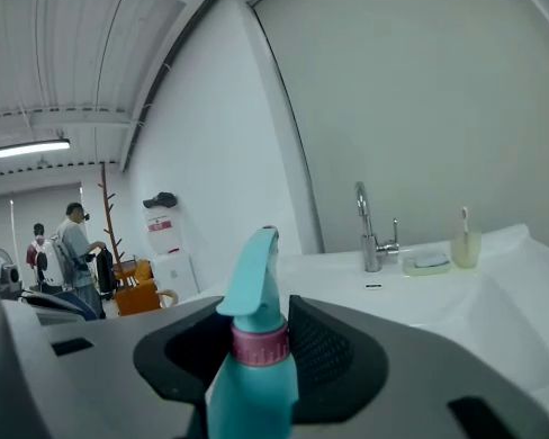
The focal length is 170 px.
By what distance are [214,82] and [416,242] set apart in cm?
133.9

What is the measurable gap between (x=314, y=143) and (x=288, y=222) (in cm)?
37.6

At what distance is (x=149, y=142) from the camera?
5.663 feet

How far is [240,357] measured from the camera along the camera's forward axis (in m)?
0.076

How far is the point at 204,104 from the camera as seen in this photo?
927 mm

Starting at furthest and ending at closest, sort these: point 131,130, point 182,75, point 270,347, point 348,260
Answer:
point 131,130
point 182,75
point 348,260
point 270,347

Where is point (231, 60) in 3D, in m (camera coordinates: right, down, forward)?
(-0.239, -0.913, 0.733)

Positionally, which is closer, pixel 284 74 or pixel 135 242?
pixel 284 74

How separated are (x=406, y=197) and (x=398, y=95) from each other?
0.394 meters

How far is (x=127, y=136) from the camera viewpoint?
2.039m

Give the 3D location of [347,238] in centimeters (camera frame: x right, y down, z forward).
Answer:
(31.2, 8.1, 70.1)

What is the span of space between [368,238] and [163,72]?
247.4cm

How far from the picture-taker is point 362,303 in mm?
361

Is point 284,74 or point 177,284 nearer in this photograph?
point 284,74

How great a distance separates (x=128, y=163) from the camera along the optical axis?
2.825 meters

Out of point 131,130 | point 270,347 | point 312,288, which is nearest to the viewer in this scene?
point 270,347

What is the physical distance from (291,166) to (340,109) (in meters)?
0.324

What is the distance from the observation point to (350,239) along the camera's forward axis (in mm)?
692

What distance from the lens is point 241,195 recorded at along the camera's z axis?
0.832 metres

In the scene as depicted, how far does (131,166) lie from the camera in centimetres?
266.0

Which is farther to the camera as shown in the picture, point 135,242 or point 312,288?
point 135,242

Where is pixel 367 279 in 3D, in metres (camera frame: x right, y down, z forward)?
(0.268, 0.174, 0.447)

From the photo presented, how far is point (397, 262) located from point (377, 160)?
381 millimetres
